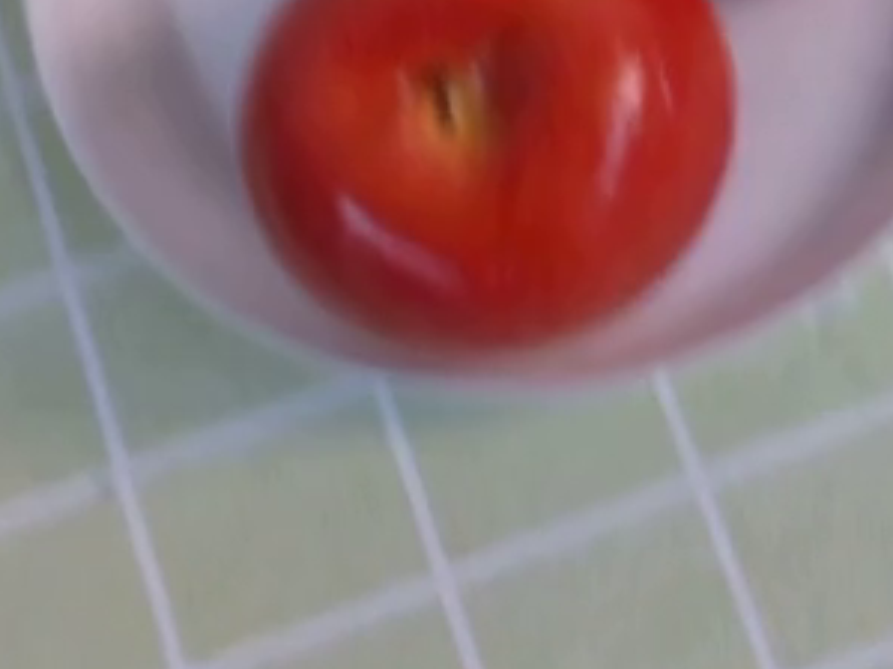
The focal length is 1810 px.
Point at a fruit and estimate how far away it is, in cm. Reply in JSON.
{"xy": [488, 106], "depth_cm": 27.1}
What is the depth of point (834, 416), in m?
0.328
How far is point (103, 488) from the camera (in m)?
0.329
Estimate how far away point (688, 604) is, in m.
0.320
